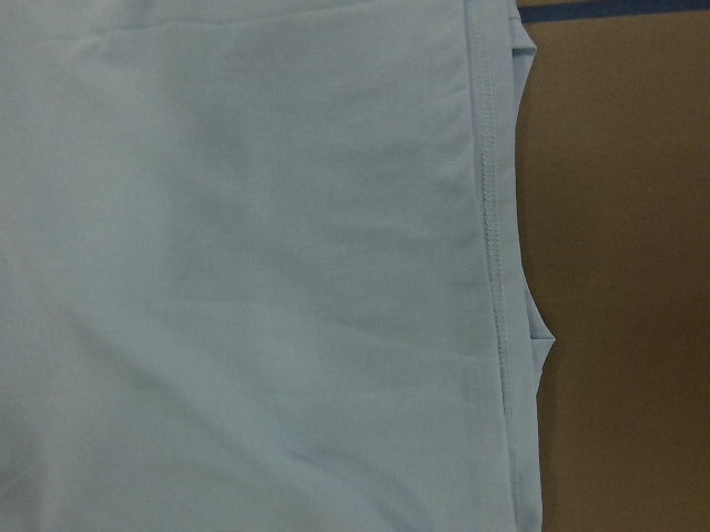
What margin of depth does the surface at (x=92, y=329) have over the surface at (x=695, y=348)? Don't use digits.
Answer:
six centimetres
does the surface at (x=200, y=493) sit further than 17 centimetres away from the lens
Answer:
yes
Between the surface at (x=547, y=517) and the surface at (x=19, y=161), which is further from where the shot was taken?
Answer:
the surface at (x=19, y=161)
Work out how far the surface at (x=24, y=370) is from the camera's viewpoint. Don't use digits.
Answer:
thirty-three centimetres
How far does the surface at (x=235, y=468) lie from the point of view of this shot? Don't use digits.
Answer:
thirty centimetres
